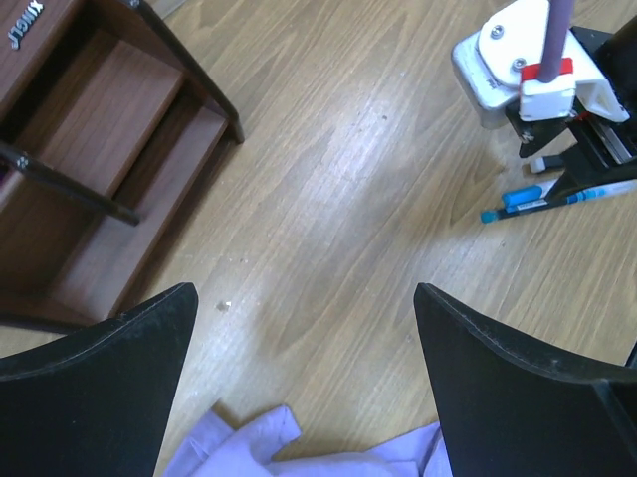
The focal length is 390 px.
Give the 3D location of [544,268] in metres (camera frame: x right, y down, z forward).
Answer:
(0.192, 0.022, 0.331)

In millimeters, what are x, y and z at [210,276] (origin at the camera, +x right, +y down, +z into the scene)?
(-89, 27, 314)

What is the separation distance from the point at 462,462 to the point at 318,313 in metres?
0.216

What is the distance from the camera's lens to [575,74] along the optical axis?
159mm

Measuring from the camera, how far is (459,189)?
33.7cm

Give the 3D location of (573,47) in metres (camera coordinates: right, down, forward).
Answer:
(0.106, -0.082, 0.162)

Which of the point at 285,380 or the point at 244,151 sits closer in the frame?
the point at 285,380

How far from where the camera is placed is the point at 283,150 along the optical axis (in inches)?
13.13

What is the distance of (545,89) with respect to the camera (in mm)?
149

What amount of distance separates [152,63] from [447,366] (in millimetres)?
247

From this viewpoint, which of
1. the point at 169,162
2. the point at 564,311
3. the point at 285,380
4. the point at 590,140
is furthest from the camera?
the point at 564,311

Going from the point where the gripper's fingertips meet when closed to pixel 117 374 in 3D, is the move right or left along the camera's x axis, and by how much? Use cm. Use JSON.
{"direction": "left", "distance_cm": 4.3}

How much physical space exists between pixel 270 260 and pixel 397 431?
169 mm

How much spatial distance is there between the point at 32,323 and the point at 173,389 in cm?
14.1

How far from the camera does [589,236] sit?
13.31 inches

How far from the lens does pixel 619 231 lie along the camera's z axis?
0.340 metres

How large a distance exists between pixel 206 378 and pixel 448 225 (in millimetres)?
233

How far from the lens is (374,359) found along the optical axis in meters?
0.311

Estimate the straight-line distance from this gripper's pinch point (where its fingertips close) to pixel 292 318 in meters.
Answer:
0.169

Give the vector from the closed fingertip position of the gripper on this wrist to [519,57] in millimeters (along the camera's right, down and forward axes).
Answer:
(93, -100, 19)

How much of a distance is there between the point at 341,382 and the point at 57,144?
255 millimetres

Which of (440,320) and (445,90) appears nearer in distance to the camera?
(440,320)

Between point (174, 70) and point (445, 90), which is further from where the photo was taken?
point (445, 90)

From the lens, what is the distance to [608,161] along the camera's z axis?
0.194 metres

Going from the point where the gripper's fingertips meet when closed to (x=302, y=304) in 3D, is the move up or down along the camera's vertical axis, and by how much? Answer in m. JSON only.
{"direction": "down", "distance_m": 0.031}

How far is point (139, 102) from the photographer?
241 millimetres

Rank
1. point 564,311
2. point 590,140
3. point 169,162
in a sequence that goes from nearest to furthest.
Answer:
point 590,140 → point 169,162 → point 564,311
